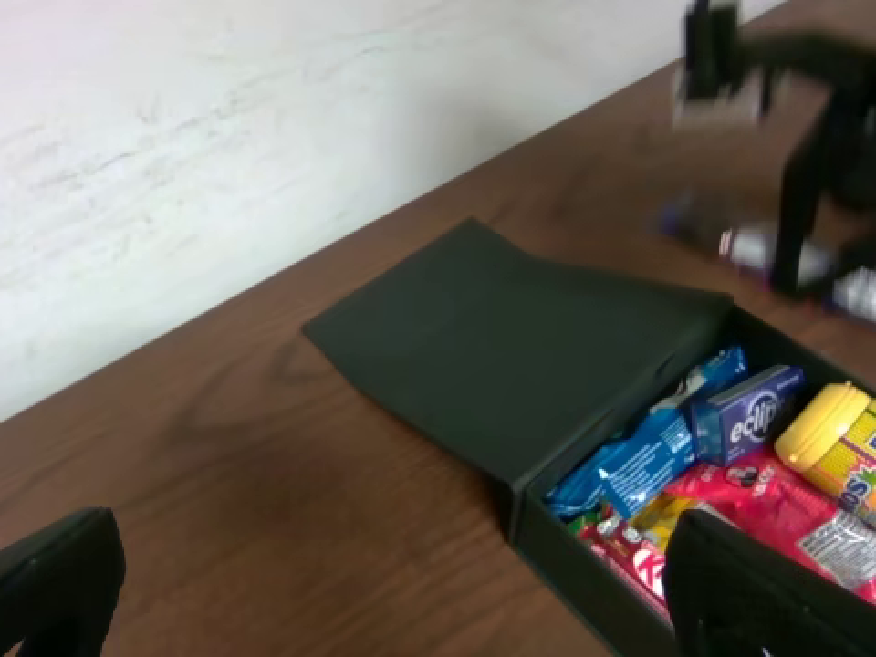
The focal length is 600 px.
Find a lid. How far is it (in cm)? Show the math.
Location: (818, 427)
Edges: (784, 461), (857, 389)
Size in pixels = sqrt((857 - 784)^2 + (461 - 389)^2) = 103 px
Real size ≈ 5.6 cm
Distance from the camera = focal length * real size / size in pixels = 600 * 5.6 / 103 = 32.6 cm
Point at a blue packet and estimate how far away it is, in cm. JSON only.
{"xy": [632, 466], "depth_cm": 35.1}
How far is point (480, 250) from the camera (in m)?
0.543
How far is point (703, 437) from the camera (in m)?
0.353
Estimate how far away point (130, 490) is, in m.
0.430
